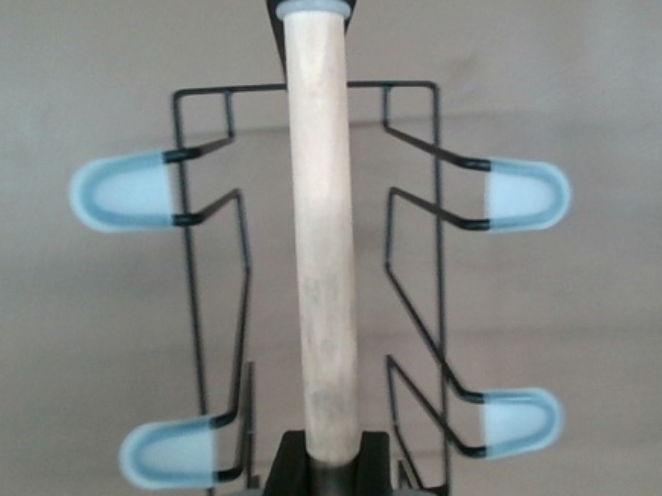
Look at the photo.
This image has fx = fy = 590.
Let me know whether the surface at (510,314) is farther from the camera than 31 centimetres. yes
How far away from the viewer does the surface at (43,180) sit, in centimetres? 42 centimetres
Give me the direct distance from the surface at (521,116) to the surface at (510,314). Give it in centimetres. 13 centimetres
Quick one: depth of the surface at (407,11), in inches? 15 inches
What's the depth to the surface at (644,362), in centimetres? 39 centimetres
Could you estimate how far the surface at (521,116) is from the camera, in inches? 15 inches
